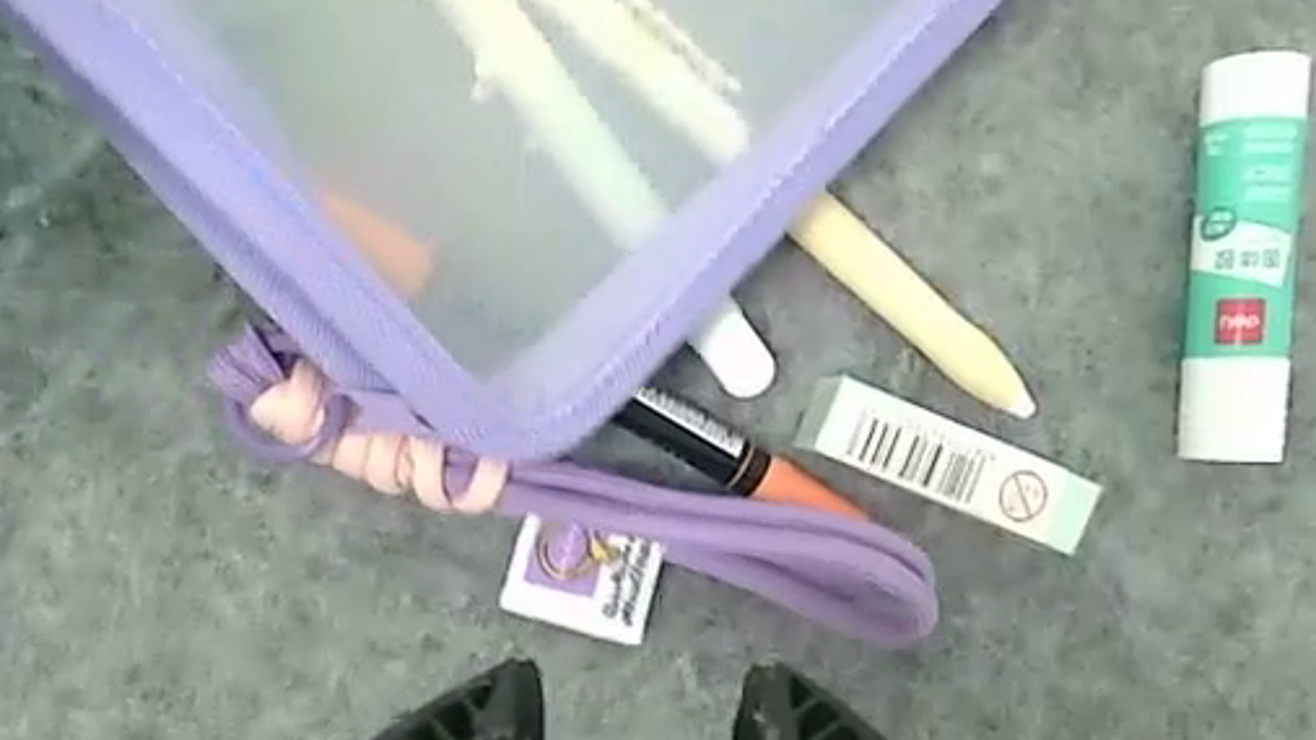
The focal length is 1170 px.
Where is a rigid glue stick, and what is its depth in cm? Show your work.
Pixel: (1255, 94)
Endpoints: (1230, 460), (1258, 53)
Span in the image = sqrt((1258 - 1230)^2 + (460 - 53)^2) = 408 px
Actual span: about 8.1 cm
Depth = focal length * actual span / span in the image = 1170 * 8.1 / 408 = 23.2 cm
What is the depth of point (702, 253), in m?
0.22
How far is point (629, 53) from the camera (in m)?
0.23
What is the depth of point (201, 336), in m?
0.22
